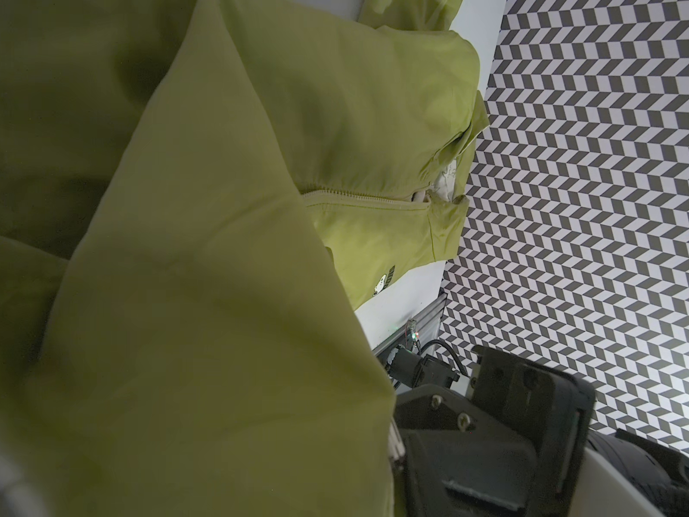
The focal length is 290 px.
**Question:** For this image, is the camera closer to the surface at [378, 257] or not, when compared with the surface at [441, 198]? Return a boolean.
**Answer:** true

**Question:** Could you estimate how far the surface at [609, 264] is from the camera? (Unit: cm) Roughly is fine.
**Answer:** 53

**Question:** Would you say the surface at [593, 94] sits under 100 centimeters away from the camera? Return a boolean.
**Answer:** true

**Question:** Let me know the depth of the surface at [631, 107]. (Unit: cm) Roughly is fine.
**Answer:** 47

